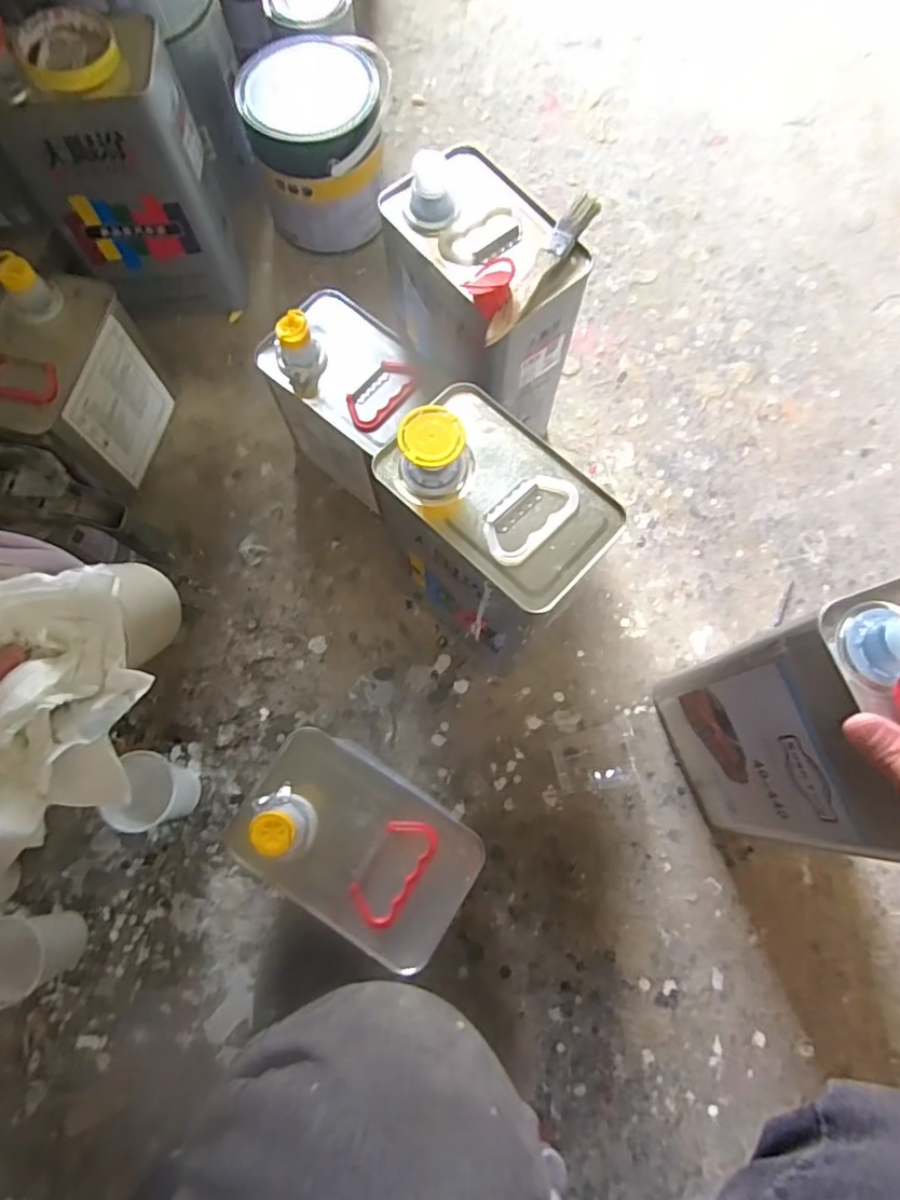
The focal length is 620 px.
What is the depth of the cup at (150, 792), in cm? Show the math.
Edge pixels: (100, 809), (195, 809)
Physical size across the line of sight ≈ 9.0 cm
Size in pixels = 195 - 100 = 95 px
Distance = focal length · physical size / size in pixels = 620 · 9.0 / 95 = 58.7 cm
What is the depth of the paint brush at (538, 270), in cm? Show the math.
Edge pixels: (593, 196), (488, 345)
Physical size across the line of sight ≈ 14.4 cm
Size in pixels = √((593 - 488)² + (345 - 196)²) = 182 px
Distance = focal length · physical size / size in pixels = 620 · 14.4 / 182 = 49.1 cm
